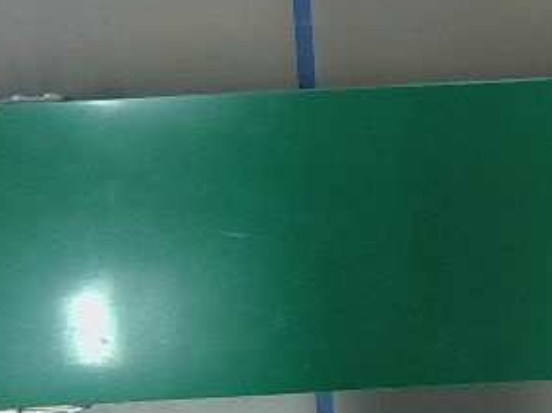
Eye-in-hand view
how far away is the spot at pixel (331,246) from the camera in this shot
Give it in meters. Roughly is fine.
0.44
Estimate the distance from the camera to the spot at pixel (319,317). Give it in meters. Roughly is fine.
0.44
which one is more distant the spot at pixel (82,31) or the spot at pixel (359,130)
spot at pixel (82,31)
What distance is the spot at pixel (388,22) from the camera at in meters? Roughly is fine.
0.51
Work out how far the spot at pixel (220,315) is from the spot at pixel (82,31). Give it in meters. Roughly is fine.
0.19
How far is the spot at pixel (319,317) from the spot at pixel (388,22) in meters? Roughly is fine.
0.18
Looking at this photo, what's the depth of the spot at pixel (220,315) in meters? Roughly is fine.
0.45
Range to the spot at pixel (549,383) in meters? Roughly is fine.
0.50
